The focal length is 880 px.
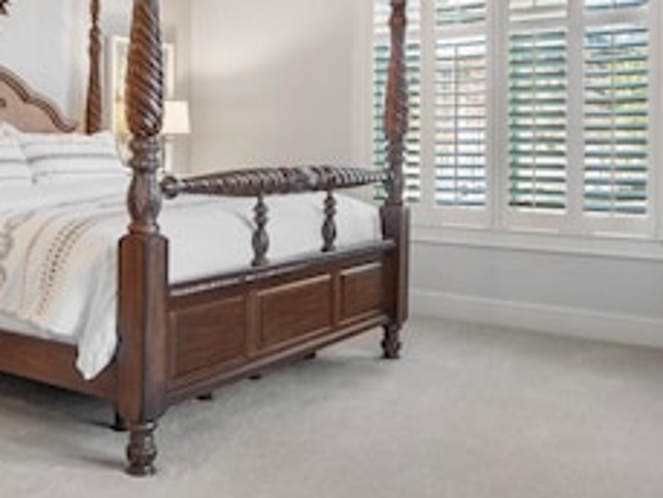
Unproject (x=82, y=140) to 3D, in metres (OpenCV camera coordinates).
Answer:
(-1.47, -0.64, 4.98)

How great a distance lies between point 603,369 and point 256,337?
6.09ft

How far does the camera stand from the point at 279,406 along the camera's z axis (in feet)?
12.4

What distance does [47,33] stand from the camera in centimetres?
542

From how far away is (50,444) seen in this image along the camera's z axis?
3186 mm

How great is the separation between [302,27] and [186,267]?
129 inches

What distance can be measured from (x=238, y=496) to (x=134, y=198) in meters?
1.02

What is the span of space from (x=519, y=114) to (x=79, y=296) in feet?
10.5

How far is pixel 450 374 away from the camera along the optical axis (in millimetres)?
4404

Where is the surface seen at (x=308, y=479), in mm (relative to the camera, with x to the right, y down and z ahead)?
(-98, 740, 3018)

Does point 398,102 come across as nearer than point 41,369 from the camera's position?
No

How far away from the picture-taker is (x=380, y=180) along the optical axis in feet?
15.4

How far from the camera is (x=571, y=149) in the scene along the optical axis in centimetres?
525

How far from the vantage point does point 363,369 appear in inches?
175

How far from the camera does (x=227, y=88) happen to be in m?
6.46

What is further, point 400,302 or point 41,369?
point 400,302

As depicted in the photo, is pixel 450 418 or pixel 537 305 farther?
pixel 537 305

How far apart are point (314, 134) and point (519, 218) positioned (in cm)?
151

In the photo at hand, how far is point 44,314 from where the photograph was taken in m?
3.08

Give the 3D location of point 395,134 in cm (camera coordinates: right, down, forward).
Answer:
(31, -62, 478)

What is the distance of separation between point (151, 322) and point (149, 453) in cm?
43
